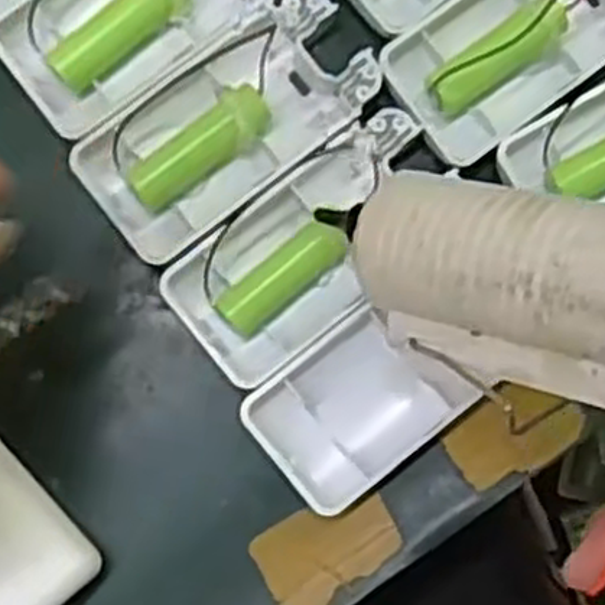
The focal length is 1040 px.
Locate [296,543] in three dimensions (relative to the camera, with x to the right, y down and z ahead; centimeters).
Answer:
(-0.2, 7.7, 32.7)

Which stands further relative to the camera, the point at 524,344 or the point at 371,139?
the point at 371,139

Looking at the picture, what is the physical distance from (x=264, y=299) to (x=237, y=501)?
0.07m

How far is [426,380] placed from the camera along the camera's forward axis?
1.081 ft

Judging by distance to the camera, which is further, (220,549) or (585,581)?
(220,549)

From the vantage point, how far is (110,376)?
0.34 meters

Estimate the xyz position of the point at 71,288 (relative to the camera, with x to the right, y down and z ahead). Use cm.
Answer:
(-7.4, -0.4, 34.0)

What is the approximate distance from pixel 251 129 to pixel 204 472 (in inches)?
4.30

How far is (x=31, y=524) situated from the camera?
318mm

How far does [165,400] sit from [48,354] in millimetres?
40

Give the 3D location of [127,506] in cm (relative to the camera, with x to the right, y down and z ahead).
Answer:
(-5.6, 6.5, 33.2)

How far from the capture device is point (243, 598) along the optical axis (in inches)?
12.89

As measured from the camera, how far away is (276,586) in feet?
1.07

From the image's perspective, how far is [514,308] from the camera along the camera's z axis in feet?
0.85

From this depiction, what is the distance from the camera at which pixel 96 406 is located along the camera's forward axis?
33.7 cm

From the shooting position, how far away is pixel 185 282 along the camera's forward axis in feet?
1.09

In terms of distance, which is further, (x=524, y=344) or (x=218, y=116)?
(x=218, y=116)

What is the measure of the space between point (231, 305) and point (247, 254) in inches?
0.75

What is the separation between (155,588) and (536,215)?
168mm

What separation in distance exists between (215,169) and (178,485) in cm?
10.1

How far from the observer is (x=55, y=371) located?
0.34 meters
